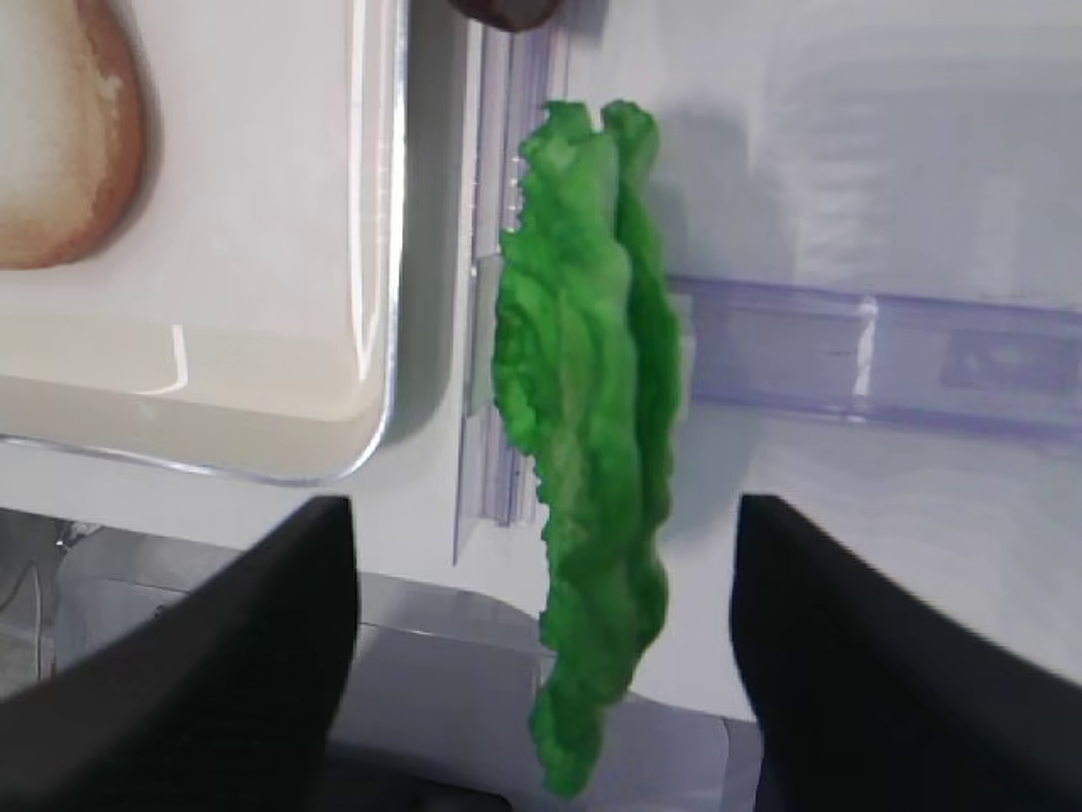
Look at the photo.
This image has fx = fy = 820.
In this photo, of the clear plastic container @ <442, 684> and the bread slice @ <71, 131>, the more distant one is the clear plastic container.
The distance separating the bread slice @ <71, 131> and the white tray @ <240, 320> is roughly 64 mm.
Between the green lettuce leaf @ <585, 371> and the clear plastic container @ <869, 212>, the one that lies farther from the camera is the clear plastic container.
